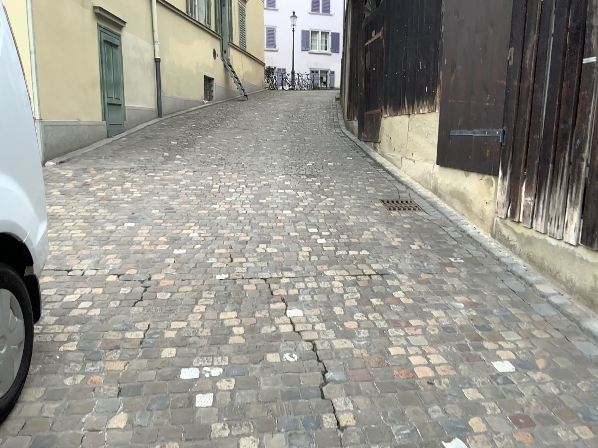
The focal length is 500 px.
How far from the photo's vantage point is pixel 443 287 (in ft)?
11.3

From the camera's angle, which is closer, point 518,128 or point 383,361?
point 383,361

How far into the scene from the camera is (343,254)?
4.04 metres

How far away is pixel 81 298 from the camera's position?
310 centimetres

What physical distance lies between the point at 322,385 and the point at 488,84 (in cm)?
328

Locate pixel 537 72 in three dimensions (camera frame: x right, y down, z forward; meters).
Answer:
(1.78, -1.11, 3.63)

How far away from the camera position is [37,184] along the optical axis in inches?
97.7

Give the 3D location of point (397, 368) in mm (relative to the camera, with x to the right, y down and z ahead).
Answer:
(514, 721, 2477)

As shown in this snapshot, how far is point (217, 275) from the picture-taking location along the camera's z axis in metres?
3.57

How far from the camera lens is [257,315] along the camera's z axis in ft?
9.85

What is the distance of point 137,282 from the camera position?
3.39m

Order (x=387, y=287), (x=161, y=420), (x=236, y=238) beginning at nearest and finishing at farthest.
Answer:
(x=161, y=420)
(x=387, y=287)
(x=236, y=238)

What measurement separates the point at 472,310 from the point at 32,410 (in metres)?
2.45

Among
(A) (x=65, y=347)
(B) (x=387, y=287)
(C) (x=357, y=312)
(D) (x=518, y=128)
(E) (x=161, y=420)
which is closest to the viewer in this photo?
(E) (x=161, y=420)

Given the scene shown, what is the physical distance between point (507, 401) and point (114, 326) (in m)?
2.06

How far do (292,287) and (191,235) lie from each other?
4.47 feet

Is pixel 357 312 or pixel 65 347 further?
pixel 357 312

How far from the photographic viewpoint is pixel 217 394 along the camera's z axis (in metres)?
2.24

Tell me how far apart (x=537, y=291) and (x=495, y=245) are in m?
0.91

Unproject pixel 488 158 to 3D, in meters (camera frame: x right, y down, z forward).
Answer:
(1.72, -0.58, 4.40)

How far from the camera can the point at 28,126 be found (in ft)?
7.99

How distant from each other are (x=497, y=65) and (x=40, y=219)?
373 cm

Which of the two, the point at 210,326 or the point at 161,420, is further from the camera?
the point at 210,326
